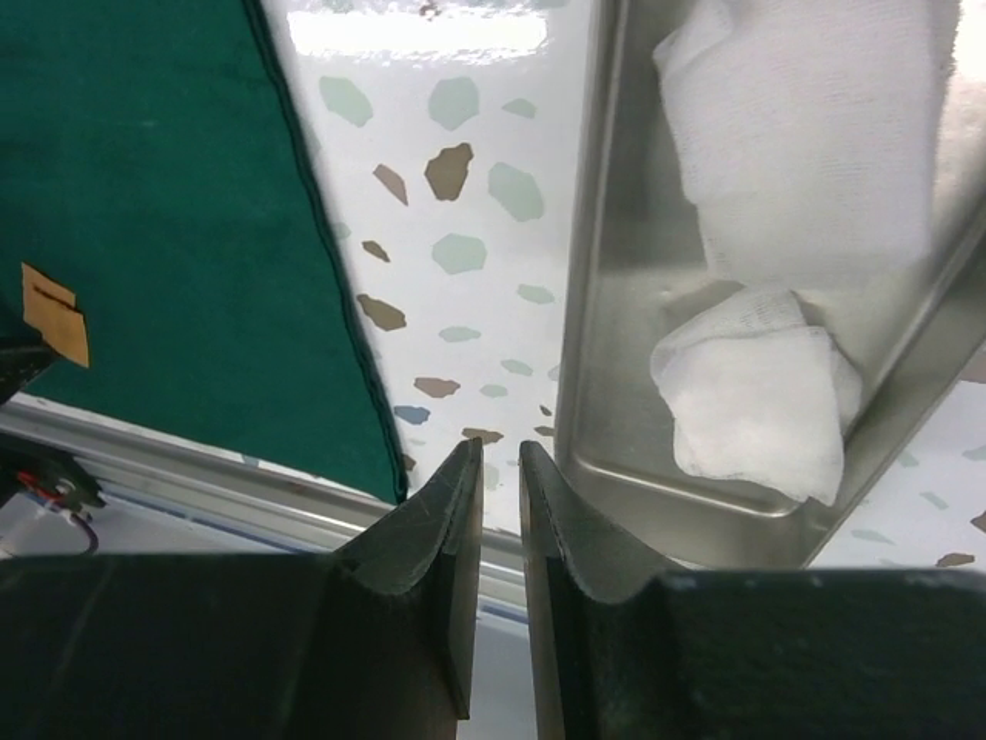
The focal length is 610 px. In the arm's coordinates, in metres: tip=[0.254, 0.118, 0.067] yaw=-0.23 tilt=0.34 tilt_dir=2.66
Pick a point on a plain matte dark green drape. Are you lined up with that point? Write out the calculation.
Plain matte dark green drape: pixel (159, 193)
Spot straight below the gripper: (564, 303)
Error right in the image ~ -0.146 m
Error up in the image ~ 0.015 m
Image right, in the arm's axes = (cos(yaw), sin(yaw)) = (cos(-0.23), sin(-0.23)) = (0.974, -0.228)
Image up, in the arm's axes = (-sin(yaw), cos(yaw)) = (0.228, 0.974)
Move = error right * image right + error up * image up = -0.146 * (0.974, -0.228) + 0.015 * (0.228, 0.974) = (-0.139, 0.048) m
Goal = tip + move = (0.254, 0.118) + (-0.139, 0.048) = (0.115, 0.166) m
Length of the move = sqrt((-0.139)**2 + 0.048**2) = 0.147 m
Lined up (within 0.02 m)? 0.147 >= 0.02, so no
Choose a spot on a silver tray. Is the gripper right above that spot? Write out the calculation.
Silver tray: pixel (909, 330)
Spot straight below the gripper: (564, 303)
Error right in the image ~ 0.093 m
Error up in the image ~ 0.016 m (measured parallel to the ground, though from here the point appears below the landing spot)
Image right, in the arm's axes = (cos(yaw), sin(yaw)) = (cos(-0.23), sin(-0.23)) = (0.974, -0.228)
Image up, in the arm's axes = (-sin(yaw), cos(yaw)) = (0.228, 0.974)
Move = error right * image right + error up * image up = 0.093 * (0.974, -0.228) + 0.016 * (0.228, 0.974) = (0.094, -0.006) m
Goal = tip + move = (0.254, 0.118) + (0.094, -0.006) = (0.348, 0.112) m
Length of the move = sqrt(0.094**2 + (-0.006)**2) = 0.094 m
Lined up (within 0.02 m)? 0.094 >= 0.02, so no
